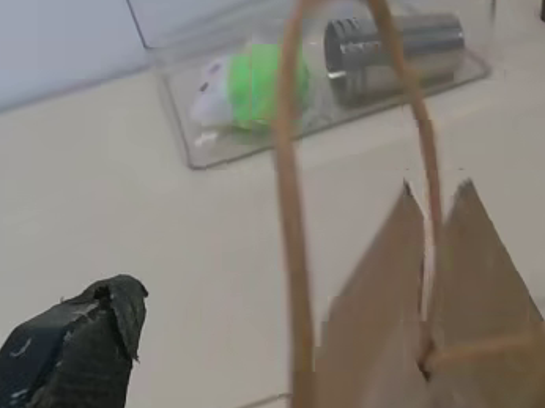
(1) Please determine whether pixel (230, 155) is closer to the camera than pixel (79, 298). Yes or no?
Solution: no
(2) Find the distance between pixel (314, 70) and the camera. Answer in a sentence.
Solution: It's about 0.455 m away.
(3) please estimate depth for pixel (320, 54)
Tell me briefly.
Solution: Around 0.454 m.
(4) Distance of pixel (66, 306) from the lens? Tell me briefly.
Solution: 0.088 m.
